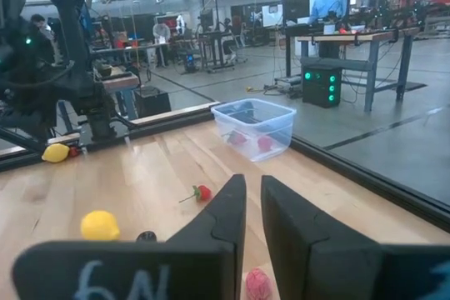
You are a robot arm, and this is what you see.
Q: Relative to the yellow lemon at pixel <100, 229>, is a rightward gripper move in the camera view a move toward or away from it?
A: Away from.
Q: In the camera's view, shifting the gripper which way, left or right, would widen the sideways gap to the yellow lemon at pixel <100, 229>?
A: Right.
